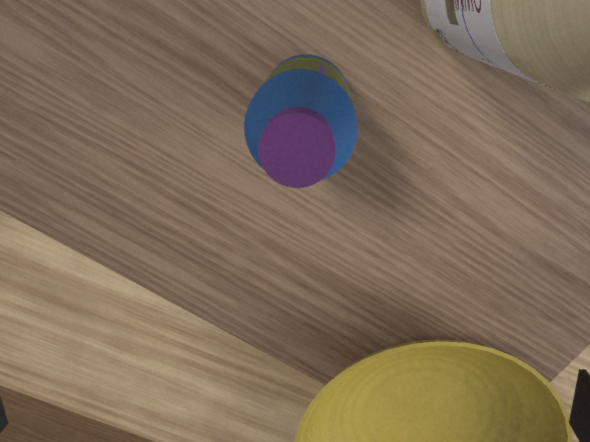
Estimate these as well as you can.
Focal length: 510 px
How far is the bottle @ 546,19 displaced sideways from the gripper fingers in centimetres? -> right: 6.5
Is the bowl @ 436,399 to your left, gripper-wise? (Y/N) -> N.
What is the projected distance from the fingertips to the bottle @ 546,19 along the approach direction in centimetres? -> 6.7
